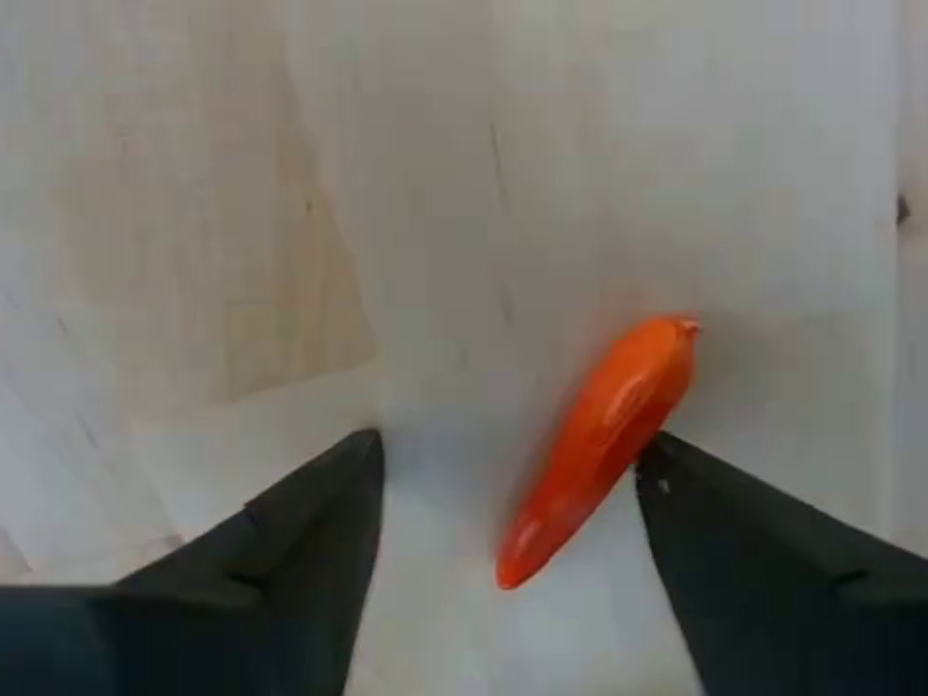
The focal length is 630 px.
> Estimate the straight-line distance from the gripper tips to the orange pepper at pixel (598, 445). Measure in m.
0.017 m away.
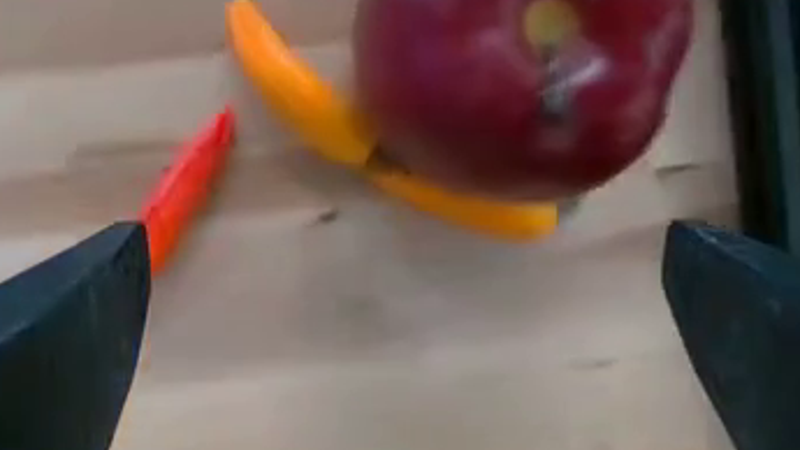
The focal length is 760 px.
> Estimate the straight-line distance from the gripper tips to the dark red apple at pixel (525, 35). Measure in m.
0.049 m away.
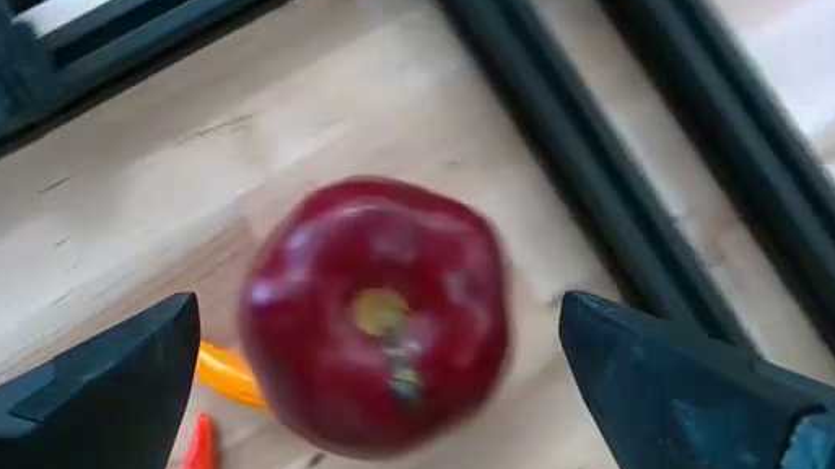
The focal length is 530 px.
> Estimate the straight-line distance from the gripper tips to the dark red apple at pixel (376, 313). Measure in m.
0.003 m away.
